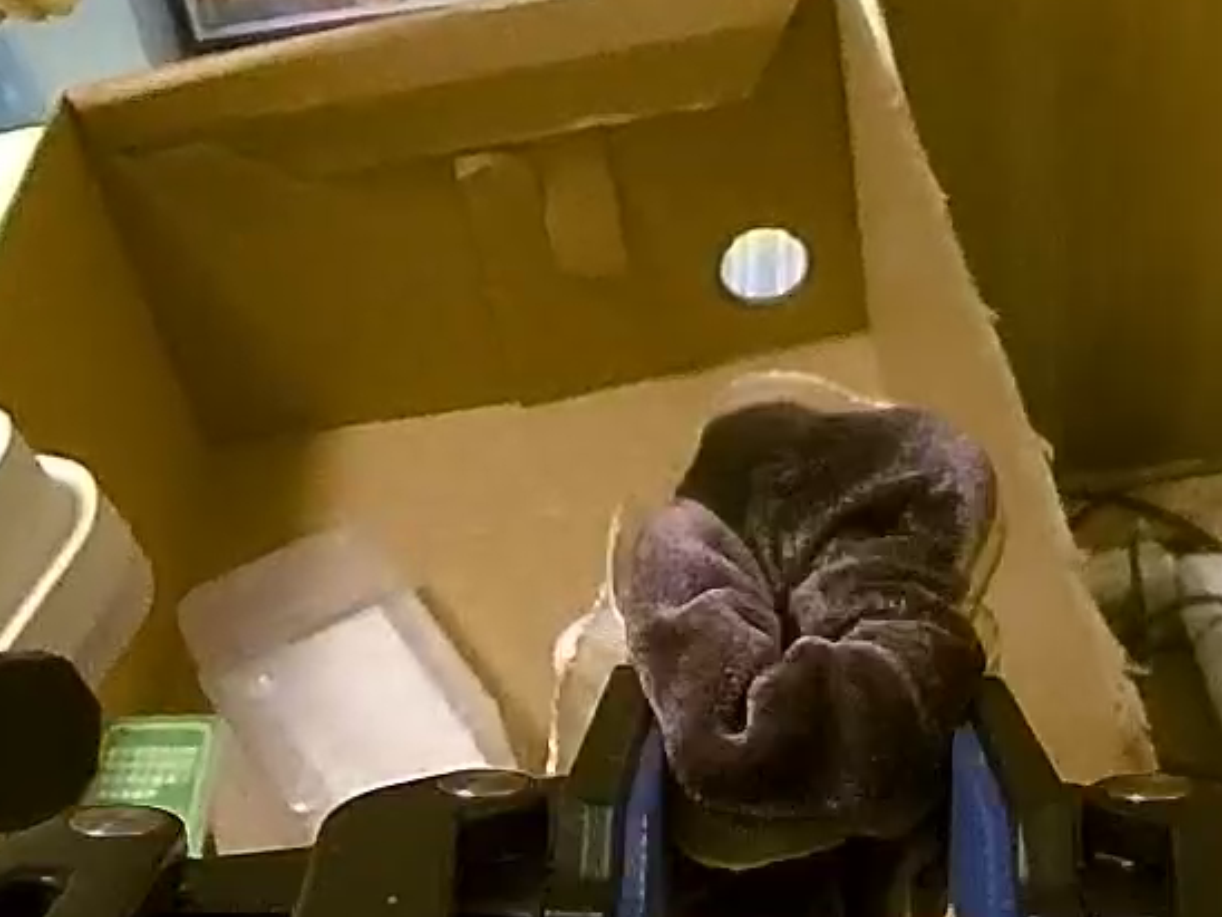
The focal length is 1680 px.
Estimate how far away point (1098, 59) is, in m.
0.83
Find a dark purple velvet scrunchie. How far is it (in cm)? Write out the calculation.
Location: (821, 623)
Endpoints: (617, 596), (976, 631)
Size in the image = sqrt((976 - 617)^2 + (631 - 596)^2) = 361 px
True size: about 3.0 cm
Depth = focal length * true size / size in the image = 1680 * 3.0 / 361 = 14.0 cm
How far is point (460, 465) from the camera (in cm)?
46.6
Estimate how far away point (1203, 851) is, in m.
0.09
